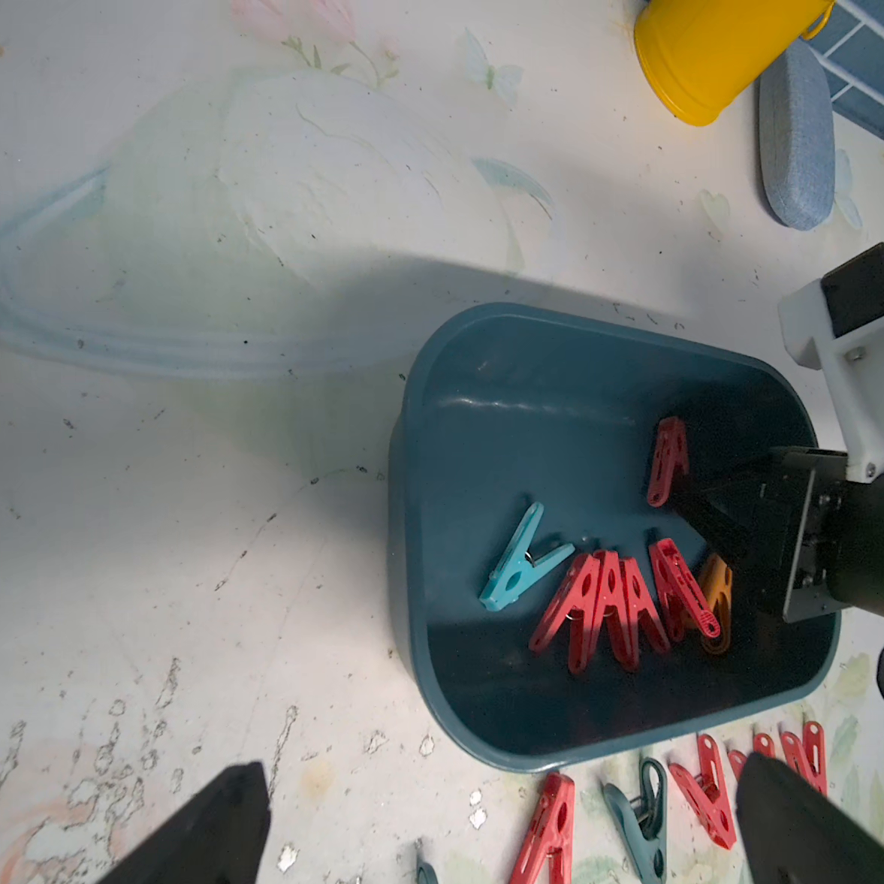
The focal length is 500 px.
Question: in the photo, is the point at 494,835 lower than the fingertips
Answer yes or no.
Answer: Yes

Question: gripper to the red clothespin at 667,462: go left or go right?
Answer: Right

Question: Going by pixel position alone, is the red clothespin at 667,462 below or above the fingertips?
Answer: Above

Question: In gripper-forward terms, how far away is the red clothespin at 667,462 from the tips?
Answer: 0.204 m

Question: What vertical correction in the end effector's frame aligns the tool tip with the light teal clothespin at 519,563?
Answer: 0.057 m down

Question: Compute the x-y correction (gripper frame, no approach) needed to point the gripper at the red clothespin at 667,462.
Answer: 0.096 m right, then 0.038 m down

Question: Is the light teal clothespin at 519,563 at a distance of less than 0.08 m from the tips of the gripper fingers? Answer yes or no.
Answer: No

